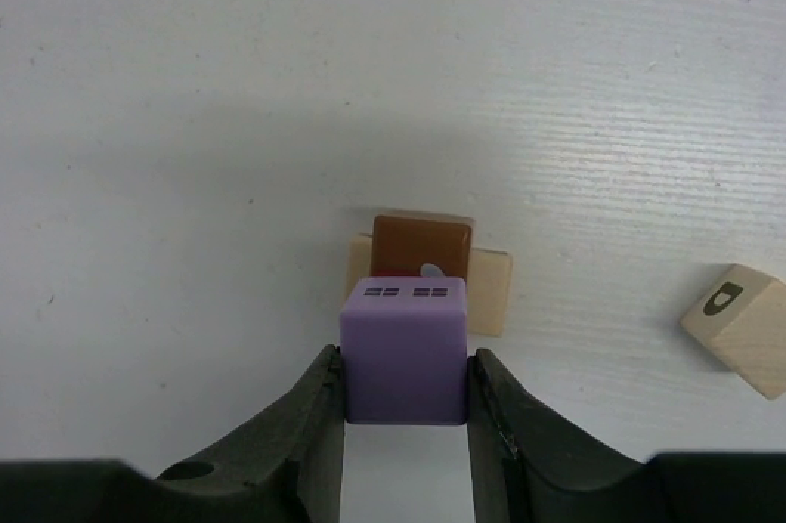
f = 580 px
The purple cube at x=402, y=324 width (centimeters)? 2.9
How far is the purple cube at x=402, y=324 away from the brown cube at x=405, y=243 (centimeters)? 4.7
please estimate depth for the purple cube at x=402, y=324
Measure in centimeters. 13.4
